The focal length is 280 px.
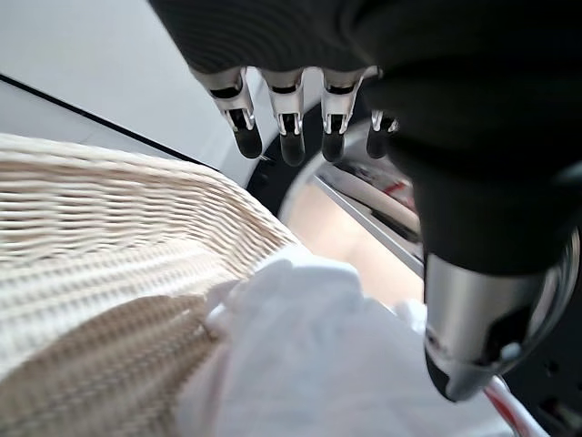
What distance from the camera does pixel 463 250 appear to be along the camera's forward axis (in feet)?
0.20

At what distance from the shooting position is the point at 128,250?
0.22m

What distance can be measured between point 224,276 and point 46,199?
5.28 inches

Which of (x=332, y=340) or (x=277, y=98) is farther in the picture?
(x=332, y=340)

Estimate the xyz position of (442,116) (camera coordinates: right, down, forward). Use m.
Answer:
(0.025, -0.021, 0.049)

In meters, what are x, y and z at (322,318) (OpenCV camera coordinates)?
(0.016, 0.053, 0.181)

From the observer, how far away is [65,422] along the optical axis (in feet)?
0.39

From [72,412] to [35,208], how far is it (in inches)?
4.82

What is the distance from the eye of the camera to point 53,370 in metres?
0.13

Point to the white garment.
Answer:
(309,364)

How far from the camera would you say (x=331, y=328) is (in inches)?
7.01

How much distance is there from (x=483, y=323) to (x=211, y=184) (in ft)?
0.78

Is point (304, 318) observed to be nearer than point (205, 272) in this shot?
Yes

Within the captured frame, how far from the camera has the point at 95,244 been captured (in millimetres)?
202

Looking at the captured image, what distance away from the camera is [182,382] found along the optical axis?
6.34 inches

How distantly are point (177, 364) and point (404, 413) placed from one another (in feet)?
0.42

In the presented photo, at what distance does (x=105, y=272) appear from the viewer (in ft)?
0.62

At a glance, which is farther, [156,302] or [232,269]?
[232,269]
